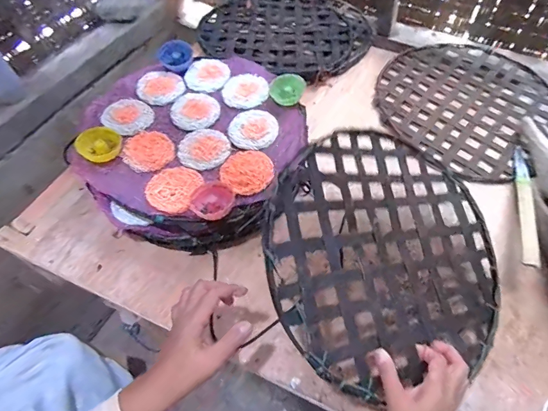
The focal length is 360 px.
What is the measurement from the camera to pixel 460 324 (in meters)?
0.46

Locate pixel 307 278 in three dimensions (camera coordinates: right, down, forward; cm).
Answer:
(3.9, 8.4, 41.1)

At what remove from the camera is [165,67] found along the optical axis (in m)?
0.69

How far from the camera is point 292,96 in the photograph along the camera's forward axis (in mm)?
625

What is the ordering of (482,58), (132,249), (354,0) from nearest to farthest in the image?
(132,249) < (482,58) < (354,0)

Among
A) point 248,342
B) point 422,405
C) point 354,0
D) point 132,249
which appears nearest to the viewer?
point 422,405

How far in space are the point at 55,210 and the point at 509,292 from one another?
28.56 inches

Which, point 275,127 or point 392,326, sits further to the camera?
point 275,127

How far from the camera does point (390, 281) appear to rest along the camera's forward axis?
45.0 cm

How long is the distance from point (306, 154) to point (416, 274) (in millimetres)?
217

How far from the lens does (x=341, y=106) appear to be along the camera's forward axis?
73.8 centimetres

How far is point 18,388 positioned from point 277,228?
3.241 ft

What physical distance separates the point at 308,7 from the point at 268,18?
0.12m

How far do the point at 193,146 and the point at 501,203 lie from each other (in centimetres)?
52.4

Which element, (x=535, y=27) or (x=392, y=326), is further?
(x=535, y=27)

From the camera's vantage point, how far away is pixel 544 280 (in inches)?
20.77

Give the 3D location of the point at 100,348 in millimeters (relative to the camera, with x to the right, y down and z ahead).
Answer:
(-646, 538, 1409)

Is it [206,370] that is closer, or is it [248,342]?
[206,370]

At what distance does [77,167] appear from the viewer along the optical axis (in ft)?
1.87

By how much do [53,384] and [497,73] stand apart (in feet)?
4.46

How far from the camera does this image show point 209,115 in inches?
24.81

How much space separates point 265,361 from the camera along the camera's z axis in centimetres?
48.0

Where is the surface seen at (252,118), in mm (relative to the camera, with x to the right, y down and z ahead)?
(-34, -146, 612)
